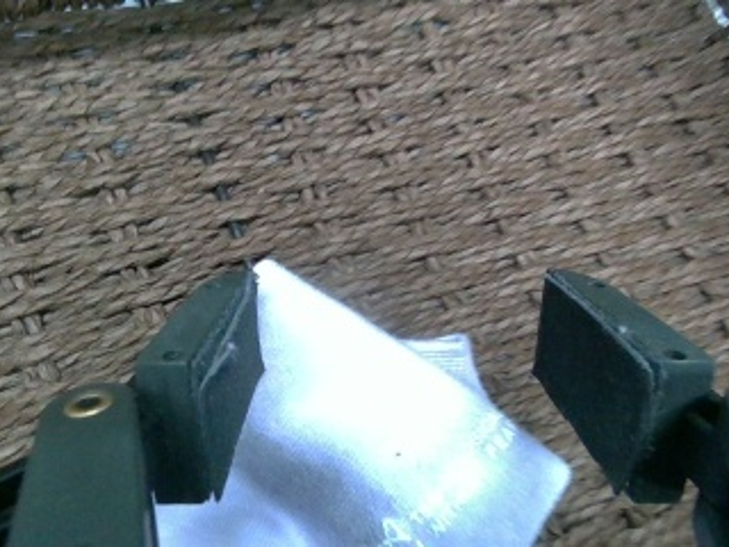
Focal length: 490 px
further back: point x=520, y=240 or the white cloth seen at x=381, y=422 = point x=520, y=240
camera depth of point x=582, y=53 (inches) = 6.6
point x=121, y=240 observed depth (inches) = 4.9
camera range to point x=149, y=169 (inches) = 5.1
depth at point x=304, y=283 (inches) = 4.2
